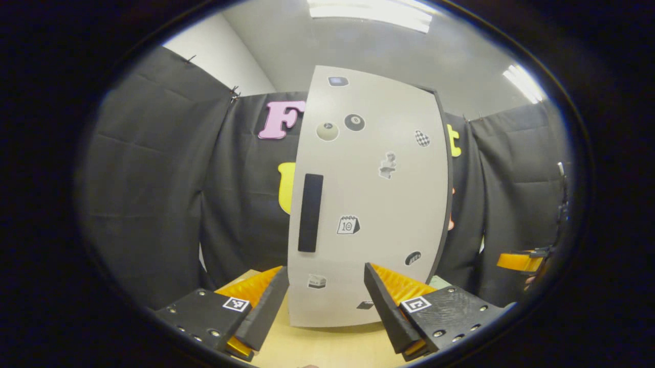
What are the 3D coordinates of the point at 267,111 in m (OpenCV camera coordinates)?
(-0.392, -0.590, 0.946)

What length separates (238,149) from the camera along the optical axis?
89.9 cm

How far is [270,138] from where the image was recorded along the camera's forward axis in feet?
3.026

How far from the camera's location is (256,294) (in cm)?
8.2

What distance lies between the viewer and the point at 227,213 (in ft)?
2.745

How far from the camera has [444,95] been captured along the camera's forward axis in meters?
1.499

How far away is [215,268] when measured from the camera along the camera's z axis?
808 mm

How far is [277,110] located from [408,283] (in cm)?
115.8

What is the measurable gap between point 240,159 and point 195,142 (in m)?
0.364

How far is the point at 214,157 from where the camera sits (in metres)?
0.877

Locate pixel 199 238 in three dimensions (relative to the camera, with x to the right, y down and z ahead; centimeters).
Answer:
(-81.4, 37.4, 76.9)

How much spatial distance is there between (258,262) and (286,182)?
576mm

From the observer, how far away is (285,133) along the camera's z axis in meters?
0.930

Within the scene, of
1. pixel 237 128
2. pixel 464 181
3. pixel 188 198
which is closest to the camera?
pixel 464 181

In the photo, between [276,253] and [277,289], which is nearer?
[277,289]

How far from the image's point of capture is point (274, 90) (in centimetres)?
221.9

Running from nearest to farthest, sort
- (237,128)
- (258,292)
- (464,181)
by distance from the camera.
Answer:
(258,292), (464,181), (237,128)

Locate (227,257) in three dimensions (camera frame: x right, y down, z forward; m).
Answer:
(-0.628, 0.508, 0.817)

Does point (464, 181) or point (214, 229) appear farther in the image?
point (214, 229)

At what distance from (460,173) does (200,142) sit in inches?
59.19

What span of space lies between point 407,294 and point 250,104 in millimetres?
1289

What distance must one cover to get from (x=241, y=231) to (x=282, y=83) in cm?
262.7
